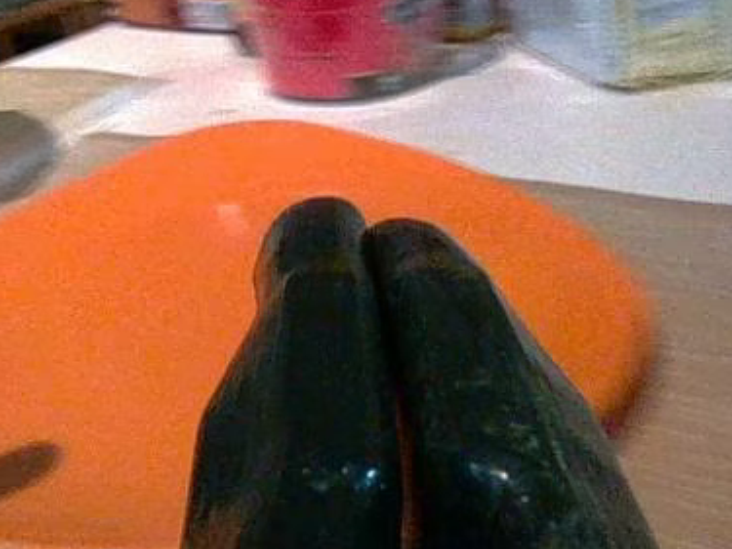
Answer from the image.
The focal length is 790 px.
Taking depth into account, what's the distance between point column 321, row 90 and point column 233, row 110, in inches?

2.1 inches

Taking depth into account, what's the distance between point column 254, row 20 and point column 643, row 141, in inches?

8.5 inches

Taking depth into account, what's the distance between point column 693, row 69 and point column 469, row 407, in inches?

15.1 inches

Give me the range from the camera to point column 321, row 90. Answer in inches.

16.6 inches

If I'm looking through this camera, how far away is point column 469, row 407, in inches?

2.5 inches

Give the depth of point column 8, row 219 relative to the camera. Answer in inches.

11.8 inches

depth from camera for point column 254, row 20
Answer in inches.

16.8 inches

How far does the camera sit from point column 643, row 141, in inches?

13.6 inches

